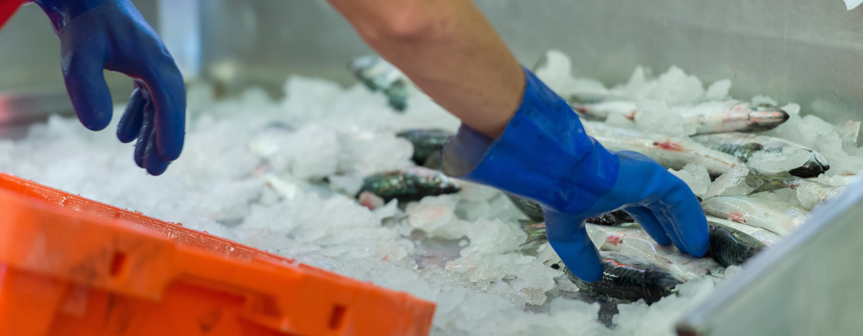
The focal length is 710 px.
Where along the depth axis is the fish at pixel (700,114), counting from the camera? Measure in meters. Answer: Around 0.935 m
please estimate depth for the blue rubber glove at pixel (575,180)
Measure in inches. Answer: Around 23.5 in
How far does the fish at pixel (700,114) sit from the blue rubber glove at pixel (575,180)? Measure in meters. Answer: Around 0.419 m
